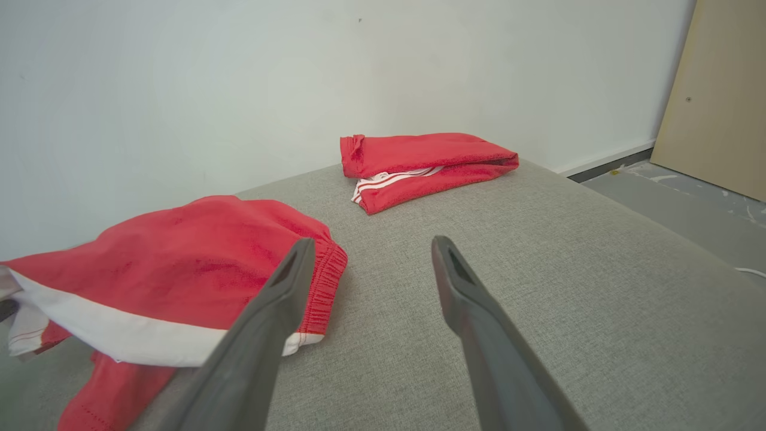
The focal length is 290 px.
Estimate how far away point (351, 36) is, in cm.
53.3
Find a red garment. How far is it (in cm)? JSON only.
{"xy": [408, 166], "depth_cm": 35.5}
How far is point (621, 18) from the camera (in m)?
0.66
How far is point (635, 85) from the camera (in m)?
0.77
